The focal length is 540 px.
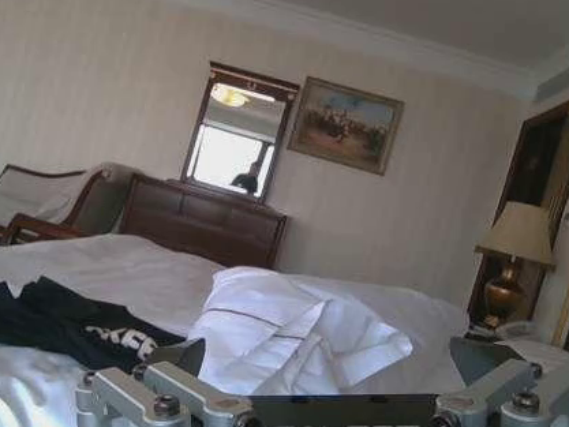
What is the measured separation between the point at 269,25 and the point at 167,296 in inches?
124.80

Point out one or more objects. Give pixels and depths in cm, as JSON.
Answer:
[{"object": "shirt", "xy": [59, 325], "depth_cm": 89.6}]

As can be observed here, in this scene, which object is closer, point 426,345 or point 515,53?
point 426,345

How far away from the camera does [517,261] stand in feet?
9.298

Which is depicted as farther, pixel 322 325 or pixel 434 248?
pixel 434 248

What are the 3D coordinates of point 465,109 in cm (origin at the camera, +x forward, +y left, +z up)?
(406.3, -137.9, 78.7)

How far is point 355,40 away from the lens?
4.108m

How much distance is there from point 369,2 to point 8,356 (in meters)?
3.424

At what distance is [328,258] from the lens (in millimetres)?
4125

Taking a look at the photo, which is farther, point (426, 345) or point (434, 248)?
point (434, 248)

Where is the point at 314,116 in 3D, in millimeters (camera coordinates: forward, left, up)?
(4123, -231, 737)

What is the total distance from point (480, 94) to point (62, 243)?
338.2 cm

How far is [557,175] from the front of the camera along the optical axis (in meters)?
3.104

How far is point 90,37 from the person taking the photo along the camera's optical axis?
4.216 metres

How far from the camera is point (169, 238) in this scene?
374.7 cm

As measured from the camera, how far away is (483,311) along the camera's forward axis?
3.821 metres

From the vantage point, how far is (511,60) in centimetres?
394.4

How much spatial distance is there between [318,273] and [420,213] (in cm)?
90.5
